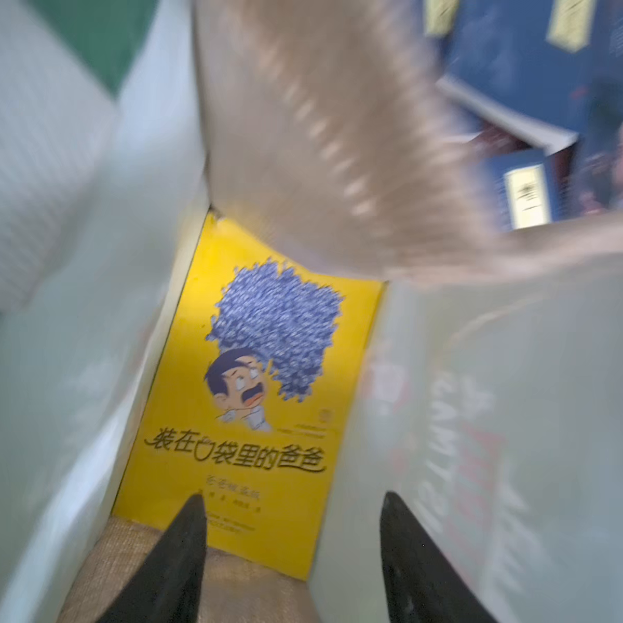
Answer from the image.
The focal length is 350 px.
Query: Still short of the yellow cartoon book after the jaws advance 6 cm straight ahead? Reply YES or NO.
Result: YES
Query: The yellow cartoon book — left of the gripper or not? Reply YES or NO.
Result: YES
